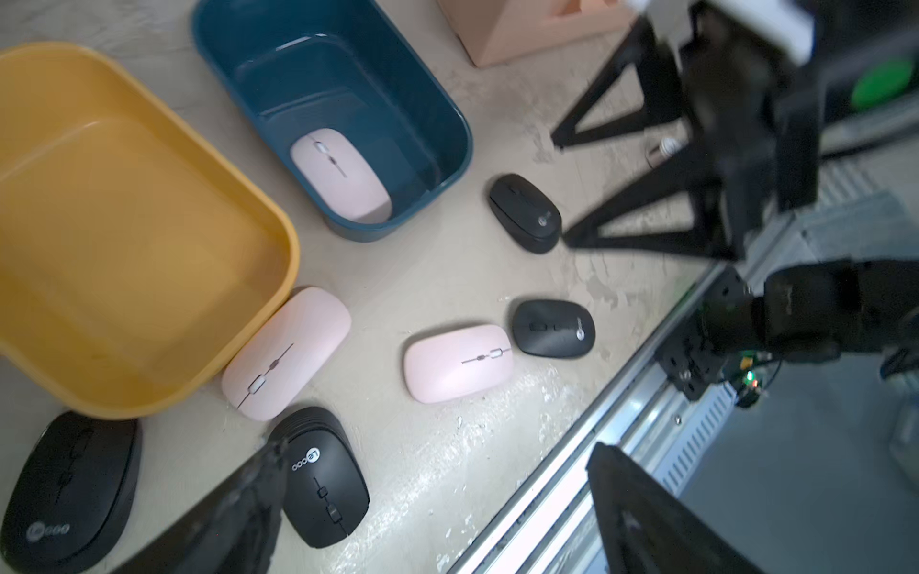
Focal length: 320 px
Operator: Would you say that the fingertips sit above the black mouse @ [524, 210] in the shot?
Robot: no
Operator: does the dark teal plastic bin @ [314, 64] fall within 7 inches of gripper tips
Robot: no
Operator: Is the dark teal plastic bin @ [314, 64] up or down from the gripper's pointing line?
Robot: up
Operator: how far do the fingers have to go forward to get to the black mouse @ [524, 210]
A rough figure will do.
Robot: about 29 centimeters
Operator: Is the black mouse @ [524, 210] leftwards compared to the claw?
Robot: no
